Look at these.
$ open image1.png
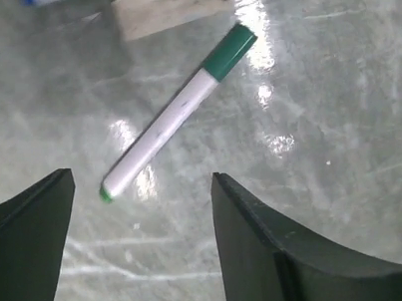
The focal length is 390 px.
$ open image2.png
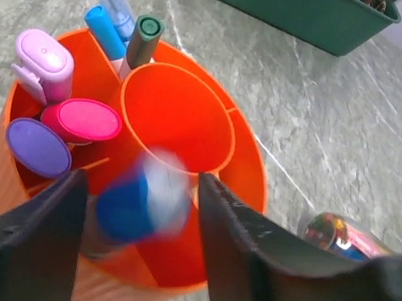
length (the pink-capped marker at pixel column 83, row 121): 3.1 centimeters
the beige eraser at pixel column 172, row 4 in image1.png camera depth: 18.6 centimeters
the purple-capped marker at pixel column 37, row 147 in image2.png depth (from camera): 14.4 centimeters
